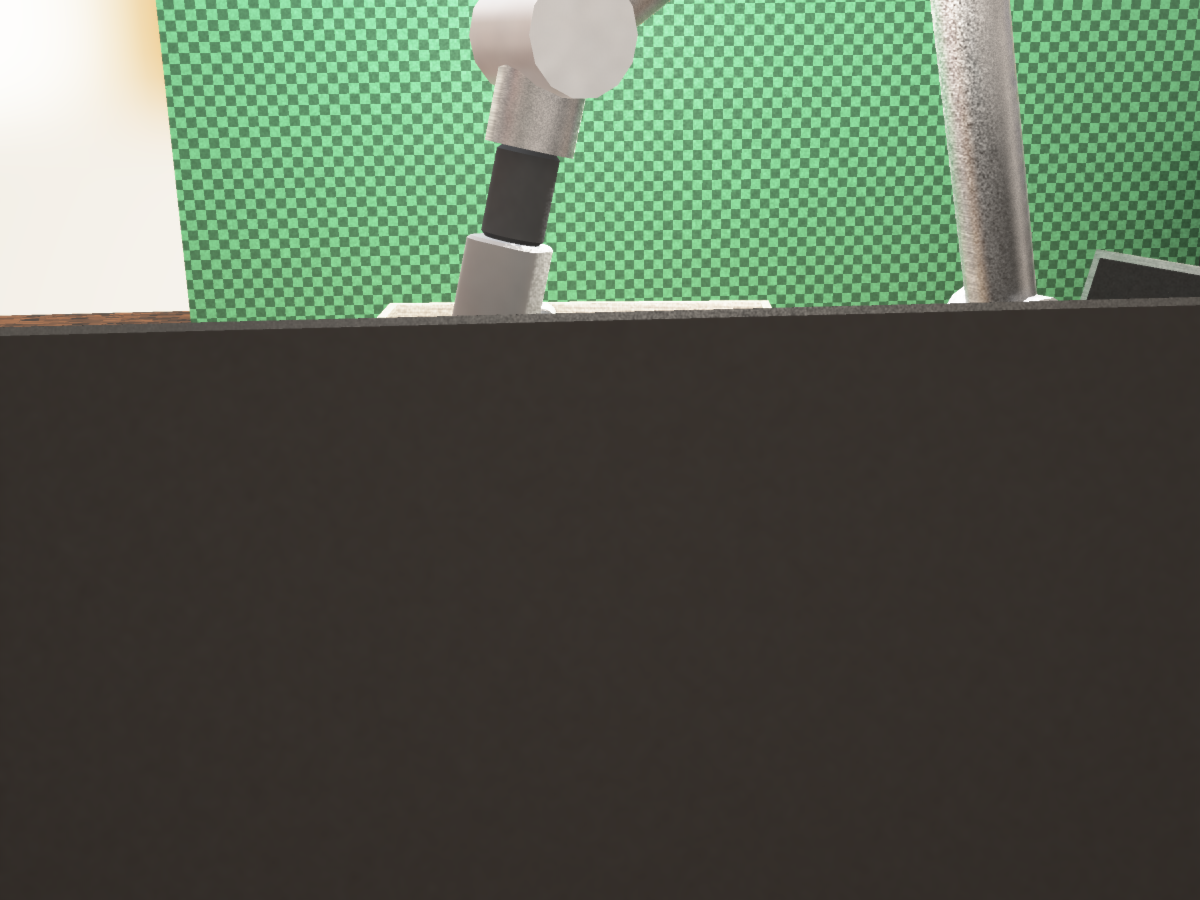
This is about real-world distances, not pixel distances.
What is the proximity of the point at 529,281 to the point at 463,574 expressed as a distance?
225 millimetres

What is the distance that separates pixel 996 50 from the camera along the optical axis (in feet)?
3.189

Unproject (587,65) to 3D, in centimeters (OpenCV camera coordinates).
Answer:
(-0.7, -22.9, 77.1)

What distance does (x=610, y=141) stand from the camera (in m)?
1.615

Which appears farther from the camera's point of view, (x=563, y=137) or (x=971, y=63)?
(x=971, y=63)

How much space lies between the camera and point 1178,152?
166.7 centimetres

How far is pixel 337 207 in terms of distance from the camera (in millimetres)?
1617

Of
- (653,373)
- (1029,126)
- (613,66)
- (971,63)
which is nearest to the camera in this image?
(653,373)

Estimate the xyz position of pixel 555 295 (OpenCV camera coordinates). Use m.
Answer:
(-0.057, -0.199, 1.669)

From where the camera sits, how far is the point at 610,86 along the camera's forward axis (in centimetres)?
78.3

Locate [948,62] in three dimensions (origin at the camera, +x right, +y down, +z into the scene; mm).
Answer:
(266, -295, 988)

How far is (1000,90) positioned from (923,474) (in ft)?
1.495

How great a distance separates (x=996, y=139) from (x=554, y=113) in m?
0.398

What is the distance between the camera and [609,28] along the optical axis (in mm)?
772

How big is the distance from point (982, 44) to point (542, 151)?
388 millimetres

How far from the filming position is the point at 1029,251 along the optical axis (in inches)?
41.24

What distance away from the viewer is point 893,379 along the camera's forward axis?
64.2 centimetres

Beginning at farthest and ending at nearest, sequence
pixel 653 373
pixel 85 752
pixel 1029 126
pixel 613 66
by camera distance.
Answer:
pixel 1029 126 > pixel 613 66 > pixel 85 752 > pixel 653 373

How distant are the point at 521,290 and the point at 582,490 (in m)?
0.199

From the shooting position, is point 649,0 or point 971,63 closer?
point 649,0

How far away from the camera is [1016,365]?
64.4 centimetres

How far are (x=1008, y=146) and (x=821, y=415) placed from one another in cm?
46.7

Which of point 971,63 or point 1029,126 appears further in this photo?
point 1029,126
